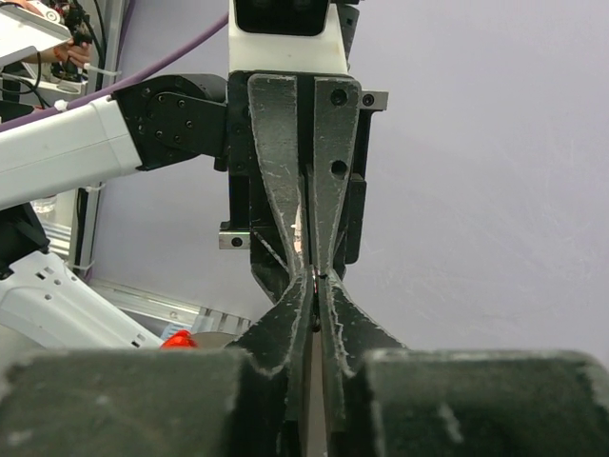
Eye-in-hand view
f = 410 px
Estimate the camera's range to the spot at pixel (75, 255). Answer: 667 mm
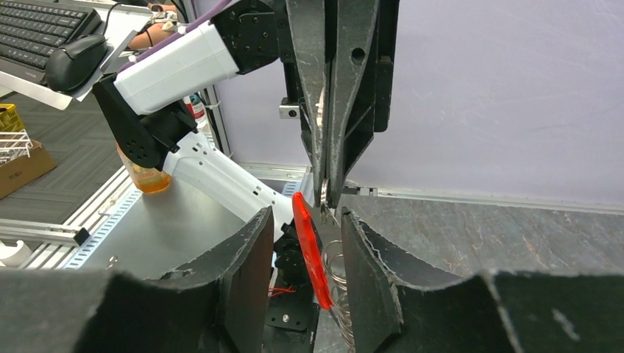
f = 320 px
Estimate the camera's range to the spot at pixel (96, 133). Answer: 2592 mm
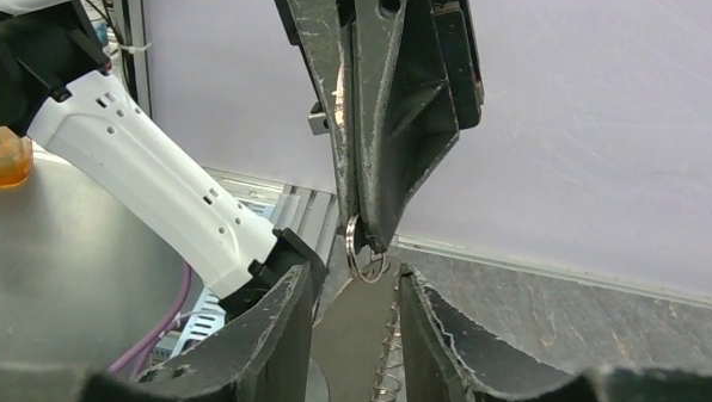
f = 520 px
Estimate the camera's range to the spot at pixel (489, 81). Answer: 645 mm
